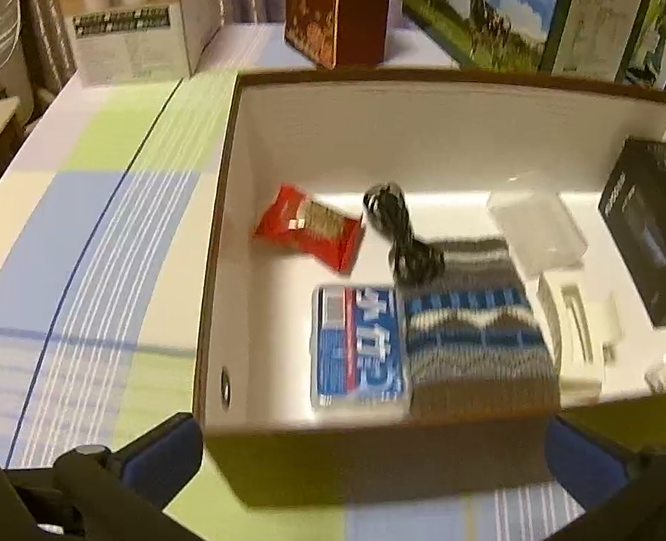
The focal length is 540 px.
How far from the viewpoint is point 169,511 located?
27.3cm

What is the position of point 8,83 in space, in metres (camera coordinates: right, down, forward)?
(-0.915, -0.524, 1.242)

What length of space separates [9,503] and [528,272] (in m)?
0.367

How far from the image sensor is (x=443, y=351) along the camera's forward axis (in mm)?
308

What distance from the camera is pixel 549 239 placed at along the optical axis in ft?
1.302

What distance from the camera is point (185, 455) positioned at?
120mm

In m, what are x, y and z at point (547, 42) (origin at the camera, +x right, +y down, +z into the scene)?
(0.184, -0.203, 0.416)

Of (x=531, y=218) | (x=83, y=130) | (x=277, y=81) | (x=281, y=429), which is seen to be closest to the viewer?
(x=281, y=429)

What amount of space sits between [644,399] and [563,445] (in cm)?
10.6

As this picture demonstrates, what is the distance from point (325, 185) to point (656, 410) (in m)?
0.286

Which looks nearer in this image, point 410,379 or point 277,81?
point 410,379

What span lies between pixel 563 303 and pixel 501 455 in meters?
0.143

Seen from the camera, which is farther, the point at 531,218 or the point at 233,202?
the point at 531,218

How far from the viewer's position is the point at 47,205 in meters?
0.425

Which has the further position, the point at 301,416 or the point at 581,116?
the point at 581,116

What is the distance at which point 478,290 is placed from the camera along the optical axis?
33.7cm

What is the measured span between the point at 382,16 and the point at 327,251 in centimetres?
28.9

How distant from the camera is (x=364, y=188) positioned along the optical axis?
1.362 ft

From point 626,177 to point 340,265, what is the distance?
23.0cm

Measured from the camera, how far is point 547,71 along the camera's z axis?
1.447 feet

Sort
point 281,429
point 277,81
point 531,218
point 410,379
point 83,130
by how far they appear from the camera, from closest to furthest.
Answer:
point 281,429 < point 410,379 < point 277,81 < point 531,218 < point 83,130

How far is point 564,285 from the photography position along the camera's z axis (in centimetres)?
33.9

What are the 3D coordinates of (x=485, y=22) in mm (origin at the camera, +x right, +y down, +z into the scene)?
(149, -251, 486)
